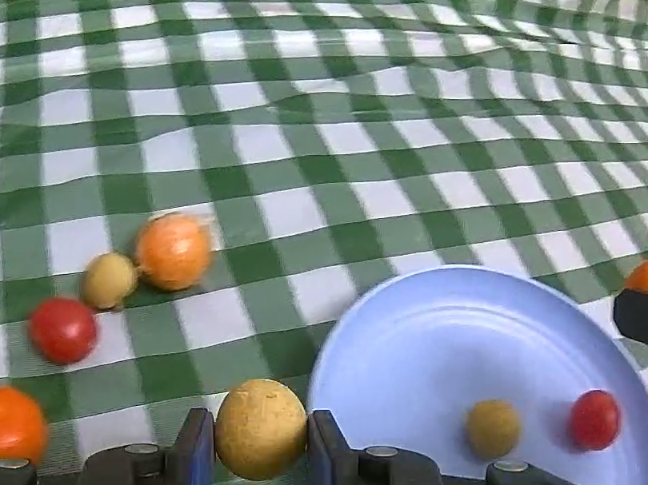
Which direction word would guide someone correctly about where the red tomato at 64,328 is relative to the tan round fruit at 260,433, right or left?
left
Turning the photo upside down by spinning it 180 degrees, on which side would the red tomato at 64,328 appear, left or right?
right
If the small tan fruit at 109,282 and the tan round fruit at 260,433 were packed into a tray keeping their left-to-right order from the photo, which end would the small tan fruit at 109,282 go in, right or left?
left
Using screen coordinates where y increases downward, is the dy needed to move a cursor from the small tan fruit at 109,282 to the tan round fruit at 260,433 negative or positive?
positive
